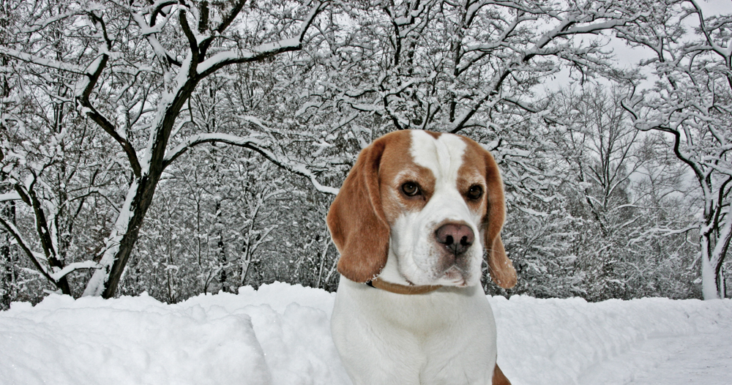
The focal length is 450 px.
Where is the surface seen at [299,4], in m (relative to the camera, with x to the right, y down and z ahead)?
(-1.33, -3.73, 8.87)

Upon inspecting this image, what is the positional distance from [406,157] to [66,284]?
801 cm

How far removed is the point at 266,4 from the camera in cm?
770

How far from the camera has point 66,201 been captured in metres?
7.69

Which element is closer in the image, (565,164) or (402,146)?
(402,146)

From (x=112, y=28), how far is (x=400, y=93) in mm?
5690

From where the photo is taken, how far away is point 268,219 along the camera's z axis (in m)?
15.6

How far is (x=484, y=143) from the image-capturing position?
382 inches

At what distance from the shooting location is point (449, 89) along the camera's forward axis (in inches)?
342

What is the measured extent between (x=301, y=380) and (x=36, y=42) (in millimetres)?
8266

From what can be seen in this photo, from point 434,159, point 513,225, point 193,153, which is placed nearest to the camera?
point 434,159

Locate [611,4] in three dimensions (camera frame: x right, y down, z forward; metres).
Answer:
(5.18, -3.96, 9.46)

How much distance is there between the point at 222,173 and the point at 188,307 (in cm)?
1051

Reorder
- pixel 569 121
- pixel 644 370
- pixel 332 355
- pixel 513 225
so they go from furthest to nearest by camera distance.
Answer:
pixel 513 225, pixel 569 121, pixel 644 370, pixel 332 355

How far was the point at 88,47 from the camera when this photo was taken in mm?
11055

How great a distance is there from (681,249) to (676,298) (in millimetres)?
3773

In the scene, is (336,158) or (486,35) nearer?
(336,158)

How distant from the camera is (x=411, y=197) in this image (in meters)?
2.10

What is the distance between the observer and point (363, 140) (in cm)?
920

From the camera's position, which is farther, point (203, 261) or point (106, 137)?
point (203, 261)

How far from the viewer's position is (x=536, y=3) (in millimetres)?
10242

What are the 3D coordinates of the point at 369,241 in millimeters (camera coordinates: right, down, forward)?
(15, 230, 2084)

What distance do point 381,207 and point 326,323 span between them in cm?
227
